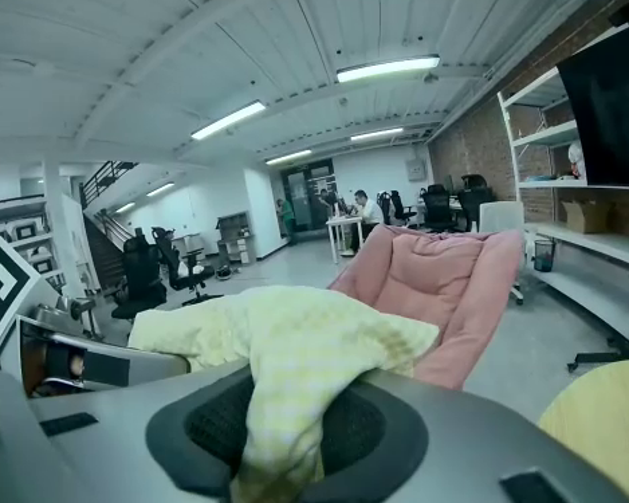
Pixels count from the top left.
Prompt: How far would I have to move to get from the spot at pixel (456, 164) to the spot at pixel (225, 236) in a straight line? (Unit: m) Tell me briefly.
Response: My estimate is 5.79 metres.

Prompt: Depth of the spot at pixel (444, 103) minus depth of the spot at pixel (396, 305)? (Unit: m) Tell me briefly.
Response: 2.78 metres behind.

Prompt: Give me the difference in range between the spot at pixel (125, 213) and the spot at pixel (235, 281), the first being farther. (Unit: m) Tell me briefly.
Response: Roughly 1.34 metres farther from the camera.

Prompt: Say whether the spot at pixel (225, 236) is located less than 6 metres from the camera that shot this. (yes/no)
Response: yes

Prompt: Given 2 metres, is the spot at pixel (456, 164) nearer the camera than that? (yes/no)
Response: no

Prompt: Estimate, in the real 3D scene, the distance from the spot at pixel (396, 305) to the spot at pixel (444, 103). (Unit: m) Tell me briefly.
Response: It comes to 5.11 metres.

